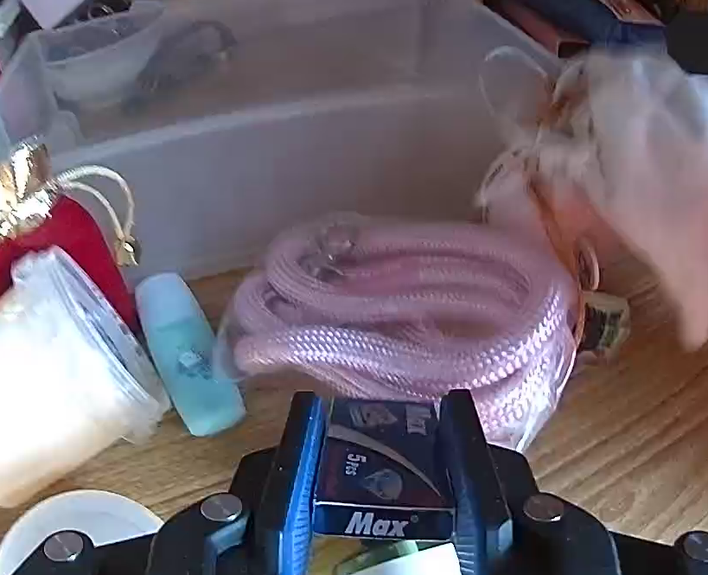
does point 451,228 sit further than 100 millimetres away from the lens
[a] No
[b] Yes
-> [b] Yes
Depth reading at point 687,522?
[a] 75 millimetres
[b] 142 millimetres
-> [b] 142 millimetres
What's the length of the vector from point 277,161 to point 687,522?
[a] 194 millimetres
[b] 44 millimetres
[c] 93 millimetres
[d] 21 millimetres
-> [a] 194 millimetres
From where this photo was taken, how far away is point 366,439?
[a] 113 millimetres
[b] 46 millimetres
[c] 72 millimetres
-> [a] 113 millimetres
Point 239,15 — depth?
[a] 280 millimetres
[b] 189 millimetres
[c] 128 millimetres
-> [a] 280 millimetres
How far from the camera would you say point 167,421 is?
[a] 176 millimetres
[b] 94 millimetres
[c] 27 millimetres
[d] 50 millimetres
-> [a] 176 millimetres
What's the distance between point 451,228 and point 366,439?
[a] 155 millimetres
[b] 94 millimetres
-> [b] 94 millimetres
